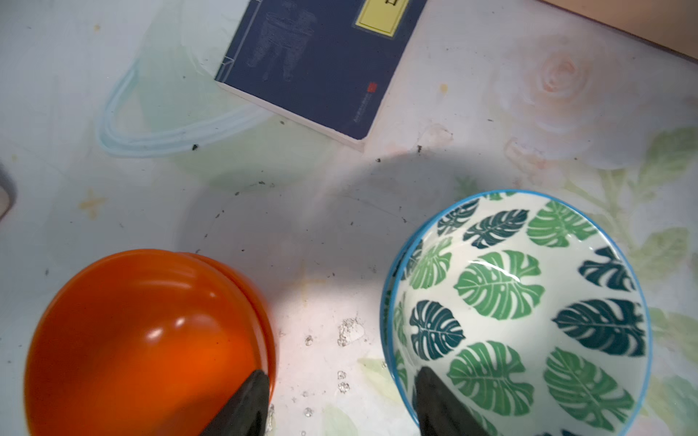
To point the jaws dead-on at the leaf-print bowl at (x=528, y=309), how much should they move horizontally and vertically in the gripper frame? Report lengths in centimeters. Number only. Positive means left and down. -11.7, 2.3
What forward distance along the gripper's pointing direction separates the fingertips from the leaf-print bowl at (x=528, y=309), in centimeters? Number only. 5.3
